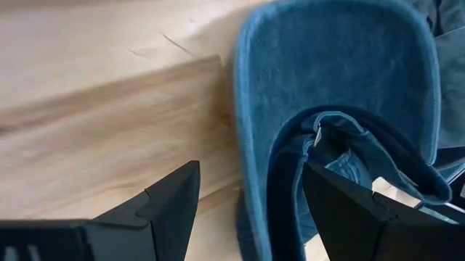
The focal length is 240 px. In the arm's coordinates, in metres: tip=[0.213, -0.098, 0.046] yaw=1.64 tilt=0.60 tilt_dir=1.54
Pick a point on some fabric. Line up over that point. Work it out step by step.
Fabric: at (336, 58)
Spot straight below the gripper: (205, 137)
Offset right in the image ≈ 0.101 m
Offset up in the image ≈ 0.043 m
Image right, in the arm's axes = (cos(yaw), sin(yaw)) = (cos(1.64), sin(1.64)) = (-0.069, 0.998)
Image up, in the arm's axes = (-sin(yaw), cos(yaw)) = (-0.998, -0.069)
Move = offset right · image right + offset up · image up = 0.101 · (-0.069, 0.998) + 0.043 · (-0.998, -0.069) = (-0.050, 0.098) m
Goal = tip + move = (0.213, -0.098) + (-0.050, 0.098) = (0.163, 0.000) m
Distance to move = √((-0.050)² + 0.098²) = 0.110 m
Lined up before moving (within 0.02 m)? 0.110 ≥ 0.02, so no
